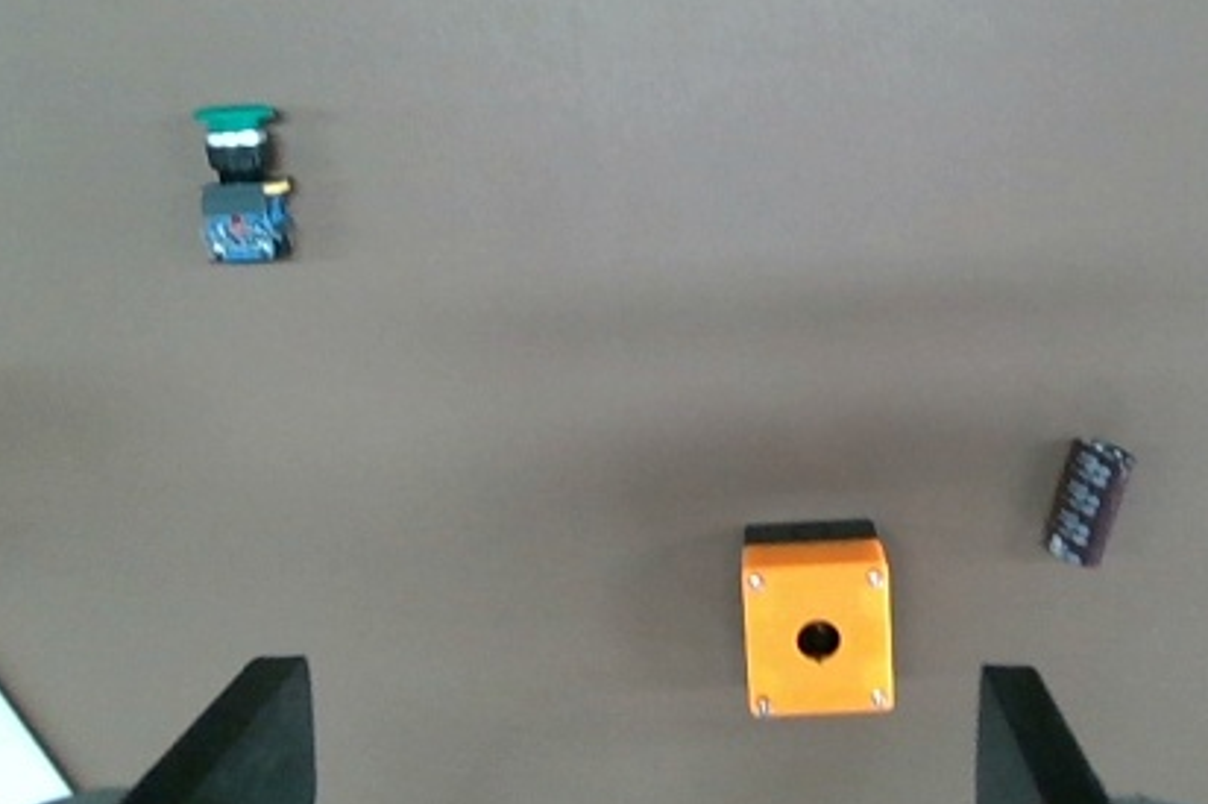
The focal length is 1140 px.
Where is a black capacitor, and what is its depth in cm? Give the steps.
Position in the image: (1092, 482)
Endpoints: (1066, 562), (1106, 442)
Size in the image = sqrt((1106 - 1066)^2 + (562 - 442)^2) = 126 px
True size ≈ 6.7 cm
Depth = focal length * true size / size in the image = 1140 * 6.7 / 126 = 60.6 cm
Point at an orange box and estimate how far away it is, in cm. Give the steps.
Position in the image: (819, 585)
Endpoints: (813, 525), (822, 715)
Size in the image = sqrt((822 - 813)^2 + (715 - 525)^2) = 190 px
True size ≈ 9.5 cm
Depth = focal length * true size / size in the image = 1140 * 9.5 / 190 = 57.0 cm
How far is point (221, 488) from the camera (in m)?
0.62
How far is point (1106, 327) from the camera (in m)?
0.60
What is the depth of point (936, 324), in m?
0.60
